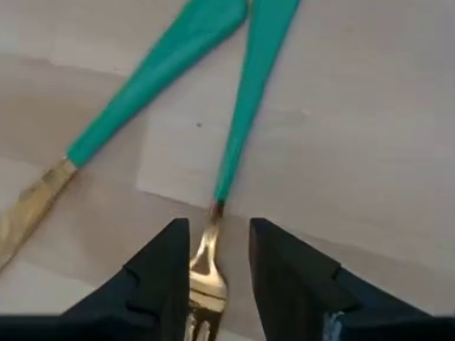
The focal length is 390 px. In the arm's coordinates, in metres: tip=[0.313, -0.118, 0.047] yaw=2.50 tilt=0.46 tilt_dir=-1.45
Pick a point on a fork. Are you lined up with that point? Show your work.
Fork: pixel (226, 159)
Spot straight below the gripper: (253, 210)
Gap right in the image ~ -0.011 m
Gap up in the image ~ 0.019 m
Image right, in the arm's axes = (cos(yaw), sin(yaw)) = (cos(2.50), sin(2.50)) = (-0.801, 0.598)
Image up, in the arm's axes = (-sin(yaw), cos(yaw)) = (-0.598, -0.801)
Move = gap right * image right + gap up * image up = -0.011 * (-0.801, 0.598) + 0.019 * (-0.598, -0.801) = (-0.003, -0.022) m
Target = tip + move = (0.313, -0.118) + (-0.003, -0.022) = (0.310, -0.140) m
Length of the move = sqrt((-0.003)**2 + (-0.022)**2) = 0.022 m
Lined up (within 0.02 m)? 0.022 >= 0.02, so no
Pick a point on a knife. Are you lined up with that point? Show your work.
Knife: pixel (119, 111)
Spot straight below the gripper: (253, 210)
Gap right in the image ~ -0.058 m
Gap up in the image ~ 0.041 m
Image right, in the arm's axes = (cos(yaw), sin(yaw)) = (cos(2.50), sin(2.50)) = (-0.801, 0.598)
Image up, in the arm's axes = (-sin(yaw), cos(yaw)) = (-0.598, -0.801)
Move = gap right * image right + gap up * image up = -0.058 * (-0.801, 0.598) + 0.041 * (-0.598, -0.801) = (0.022, -0.068) m
Target = tip + move = (0.313, -0.118) + (0.022, -0.068) = (0.335, -0.186) m
Length of the move = sqrt(0.022**2 + (-0.068)**2) = 0.071 m
Lined up (within 0.02 m)? 0.071 >= 0.02, so no
